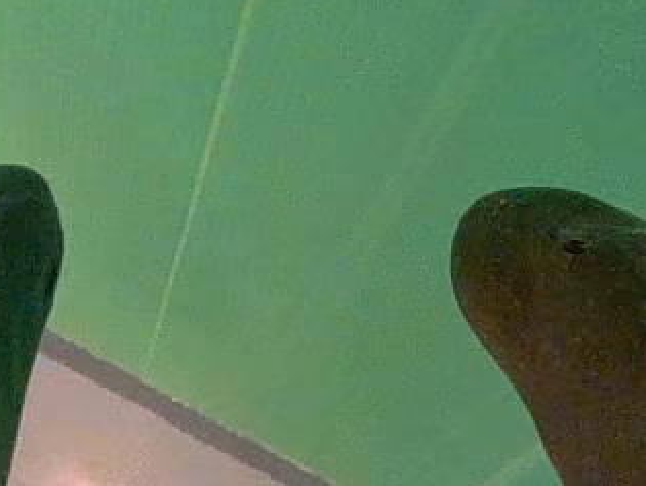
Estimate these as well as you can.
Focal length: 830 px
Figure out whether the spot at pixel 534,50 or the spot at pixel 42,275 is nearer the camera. spot at pixel 42,275
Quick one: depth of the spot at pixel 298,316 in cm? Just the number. 22.7
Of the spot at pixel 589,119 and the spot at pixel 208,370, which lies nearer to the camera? spot at pixel 589,119
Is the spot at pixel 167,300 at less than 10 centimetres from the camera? Nope
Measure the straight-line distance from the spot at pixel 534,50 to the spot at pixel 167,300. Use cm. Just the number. 14.2
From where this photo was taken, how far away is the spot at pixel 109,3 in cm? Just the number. 17.5
